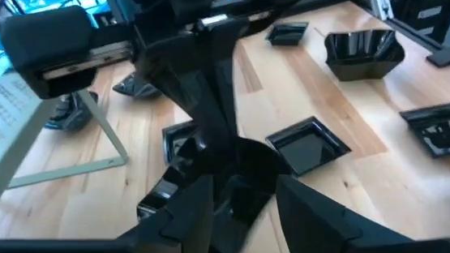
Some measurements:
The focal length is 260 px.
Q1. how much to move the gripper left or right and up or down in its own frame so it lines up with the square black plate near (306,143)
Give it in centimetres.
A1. Right 7.8 centimetres; down 4.1 centimetres.

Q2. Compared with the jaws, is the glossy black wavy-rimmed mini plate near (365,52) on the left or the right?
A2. Right.

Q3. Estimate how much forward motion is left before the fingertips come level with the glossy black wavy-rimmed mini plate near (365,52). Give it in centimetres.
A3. Approx. 27.5 centimetres.

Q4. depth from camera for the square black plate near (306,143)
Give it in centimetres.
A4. Approx. 27.8 centimetres.

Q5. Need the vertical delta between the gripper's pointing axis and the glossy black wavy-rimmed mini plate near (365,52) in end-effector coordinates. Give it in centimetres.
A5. Up 5.0 centimetres.

